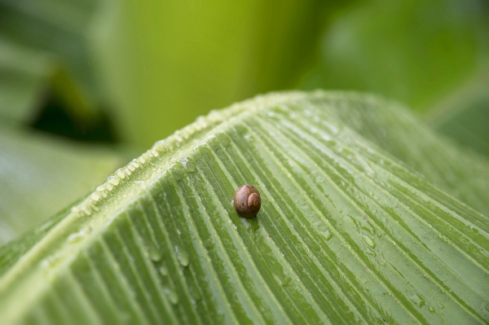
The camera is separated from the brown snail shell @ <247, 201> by 24.2 centimetres.
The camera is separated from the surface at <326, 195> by 27.6 centimetres.
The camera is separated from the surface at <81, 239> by 21.5 centimetres.
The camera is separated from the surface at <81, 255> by 20.8 centimetres.
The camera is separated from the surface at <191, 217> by 23.8 centimetres.
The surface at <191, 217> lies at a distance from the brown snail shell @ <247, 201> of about 2.5 centimetres.
